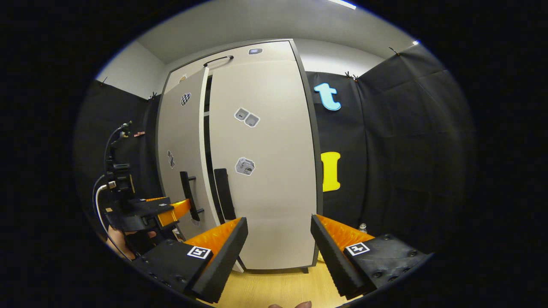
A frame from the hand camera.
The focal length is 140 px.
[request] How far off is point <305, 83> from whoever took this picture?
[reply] 0.312 m
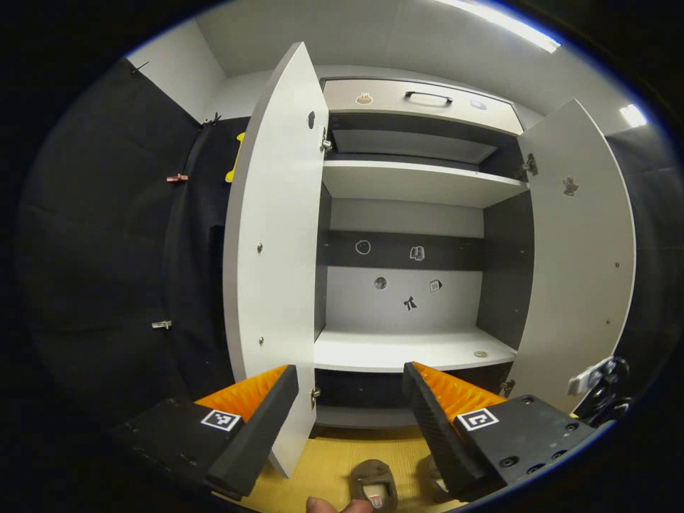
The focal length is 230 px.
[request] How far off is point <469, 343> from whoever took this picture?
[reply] 0.485 m
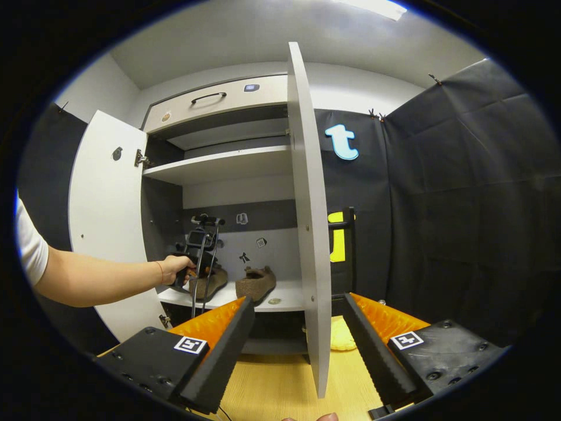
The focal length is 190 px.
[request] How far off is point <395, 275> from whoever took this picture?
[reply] 0.995 m
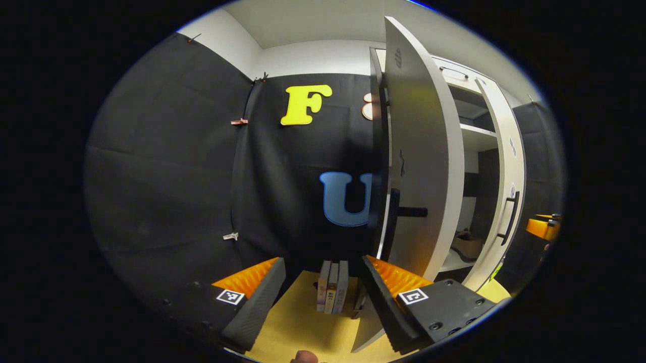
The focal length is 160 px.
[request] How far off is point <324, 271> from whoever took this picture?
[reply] 0.521 m
